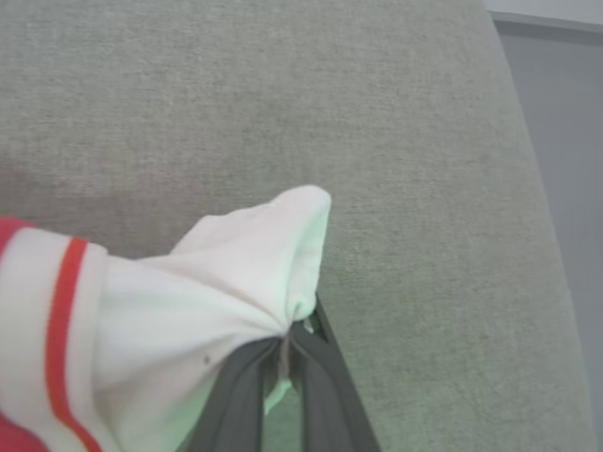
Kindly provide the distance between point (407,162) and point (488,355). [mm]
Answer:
109
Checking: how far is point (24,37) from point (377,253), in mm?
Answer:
213
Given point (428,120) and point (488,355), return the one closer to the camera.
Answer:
point (488,355)
